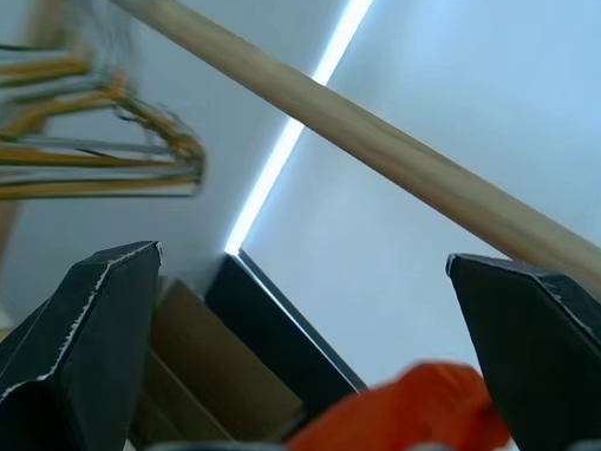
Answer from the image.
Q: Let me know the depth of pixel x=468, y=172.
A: 23.8 cm
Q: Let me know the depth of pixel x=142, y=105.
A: 40.9 cm
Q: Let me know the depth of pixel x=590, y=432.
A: 6.6 cm
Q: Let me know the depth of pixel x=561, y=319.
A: 7.1 cm
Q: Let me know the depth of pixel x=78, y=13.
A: 38.5 cm
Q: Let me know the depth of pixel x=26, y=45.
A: 38.8 cm
